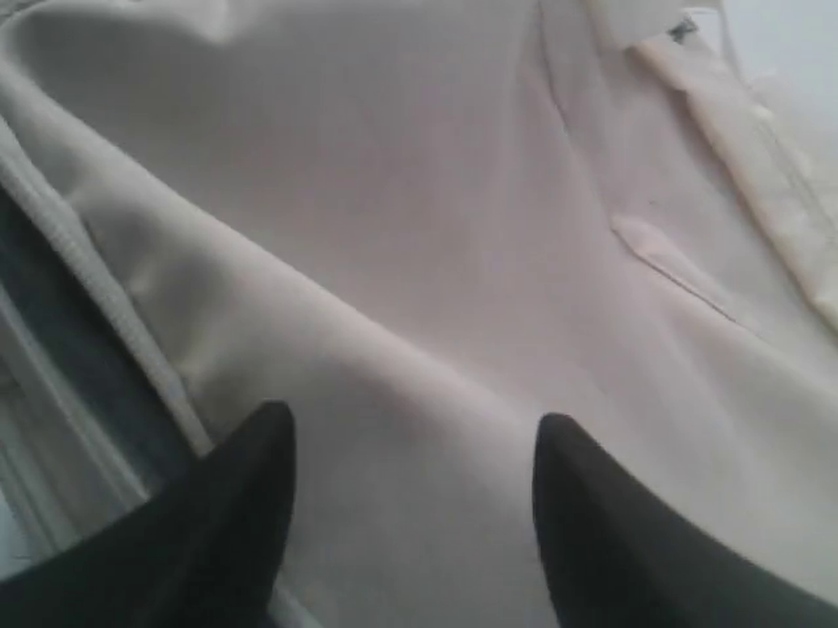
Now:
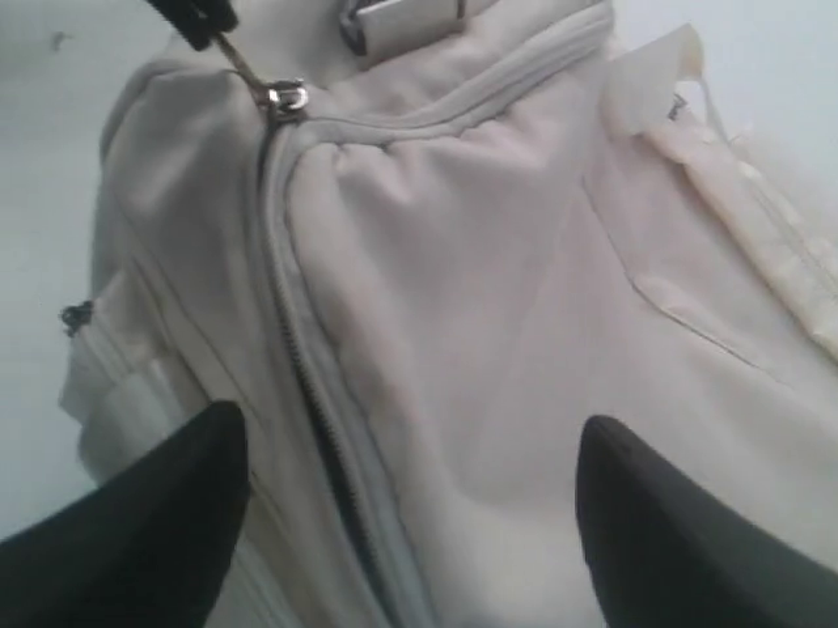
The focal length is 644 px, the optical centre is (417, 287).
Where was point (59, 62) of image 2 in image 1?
out of view
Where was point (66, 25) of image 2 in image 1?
out of view
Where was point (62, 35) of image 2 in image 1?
out of view
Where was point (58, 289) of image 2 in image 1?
out of view
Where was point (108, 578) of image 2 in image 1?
on the gripper
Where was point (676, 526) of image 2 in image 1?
on the gripper
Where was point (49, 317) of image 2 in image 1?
out of view
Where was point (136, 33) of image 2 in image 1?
out of view
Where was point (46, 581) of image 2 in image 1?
on the gripper
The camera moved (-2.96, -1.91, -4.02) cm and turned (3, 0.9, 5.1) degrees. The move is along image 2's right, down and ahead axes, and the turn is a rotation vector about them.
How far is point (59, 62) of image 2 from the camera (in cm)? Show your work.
Same point in image 1: out of view, so can't triangulate
Depth ≈ 41.7 cm
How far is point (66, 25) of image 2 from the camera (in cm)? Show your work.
Same point in image 1: out of view, so can't triangulate
Depth ≈ 42.6 cm
